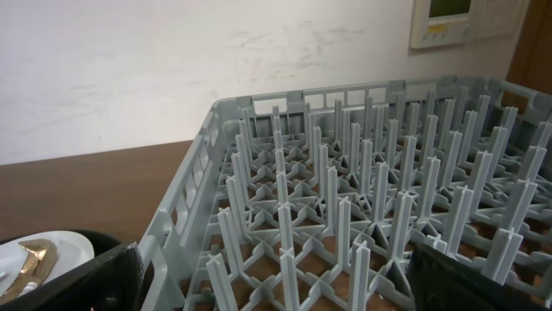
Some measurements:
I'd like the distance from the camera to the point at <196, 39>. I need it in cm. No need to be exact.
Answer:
Approximately 54 cm.
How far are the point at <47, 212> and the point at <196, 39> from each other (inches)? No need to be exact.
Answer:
Approximately 15 in.
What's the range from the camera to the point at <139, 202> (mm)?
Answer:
Approximately 441 mm.
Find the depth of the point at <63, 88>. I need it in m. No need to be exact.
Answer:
Approximately 0.56 m.
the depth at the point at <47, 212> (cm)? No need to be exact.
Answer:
Approximately 44 cm.
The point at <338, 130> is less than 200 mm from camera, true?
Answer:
No.
